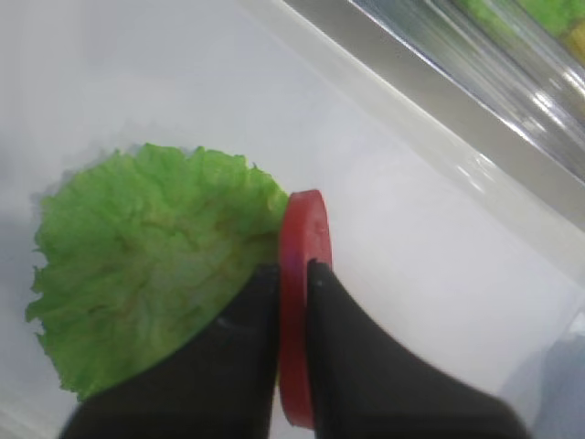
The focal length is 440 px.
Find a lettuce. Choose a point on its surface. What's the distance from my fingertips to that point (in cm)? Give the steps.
Where the fingertips would meet: pixel (293, 297), depth ≈ 12.2 cm
Lettuce: pixel (153, 237), depth ≈ 18.6 cm
Forward = object depth - fingertip depth = 18.6 - 12.2 = 6.4 cm
Right of the fingertips ≈ -5.9 cm
Down from the fingertips ≈ -1.2 cm
Total distance = √(forward² + right² + down²) = √(6.4² + (-5.9)² + (-1.2)²) = 8.8 cm
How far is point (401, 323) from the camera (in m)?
0.22
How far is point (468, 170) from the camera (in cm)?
22.8
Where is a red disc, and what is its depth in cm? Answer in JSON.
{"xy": [305, 241], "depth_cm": 11.5}
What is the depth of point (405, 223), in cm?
22.3
